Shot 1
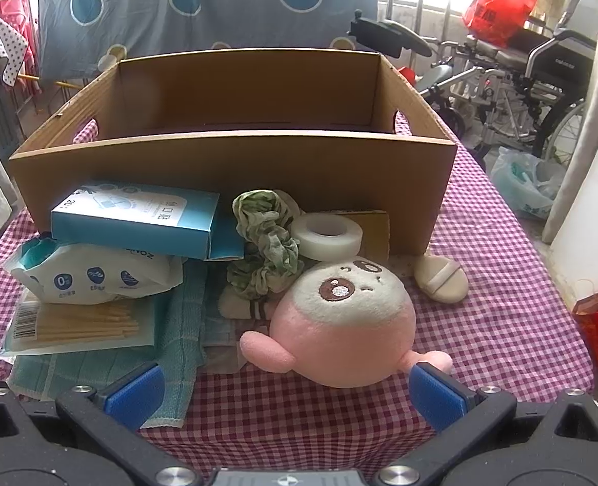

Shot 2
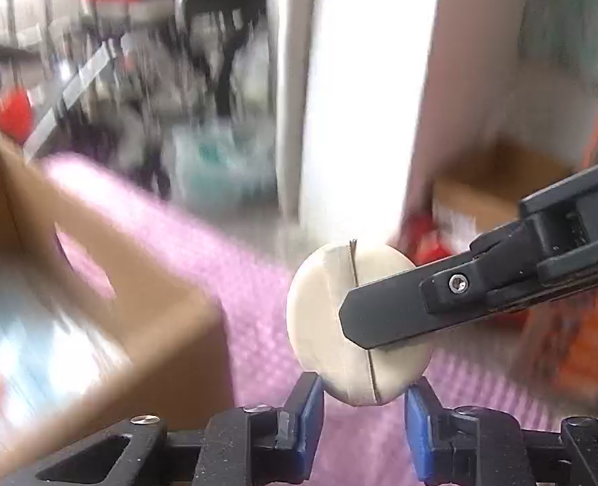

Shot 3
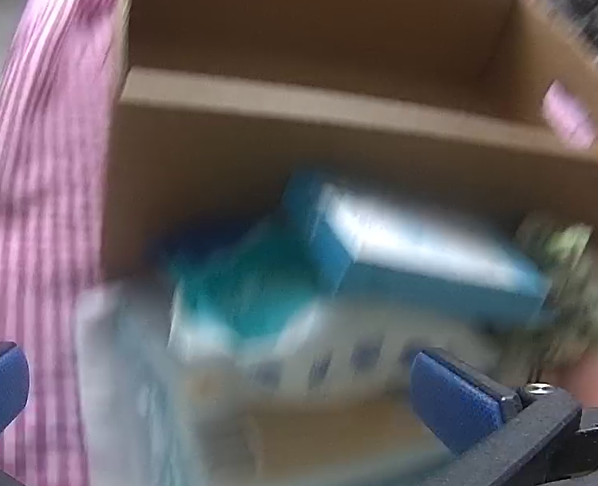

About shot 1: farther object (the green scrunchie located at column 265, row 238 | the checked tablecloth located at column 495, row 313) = the checked tablecloth
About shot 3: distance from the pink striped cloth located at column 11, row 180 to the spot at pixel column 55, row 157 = 3.4 cm
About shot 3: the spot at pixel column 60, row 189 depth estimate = 30.3 cm
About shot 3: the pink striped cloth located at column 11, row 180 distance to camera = 29.4 cm
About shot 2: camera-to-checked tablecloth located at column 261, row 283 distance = 38.4 cm
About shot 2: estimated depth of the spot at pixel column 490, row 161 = 113.6 cm
